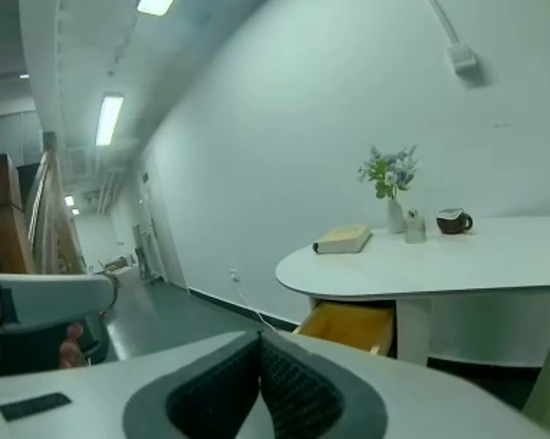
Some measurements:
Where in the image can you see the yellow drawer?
(352, 324)
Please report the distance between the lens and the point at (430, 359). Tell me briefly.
From where the picture was taken, the point at (430, 359) is about 0.82 m away.
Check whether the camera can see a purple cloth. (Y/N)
N.
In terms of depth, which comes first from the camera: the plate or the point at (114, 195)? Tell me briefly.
I'd need a view that shows the plate, and this one doesn't.
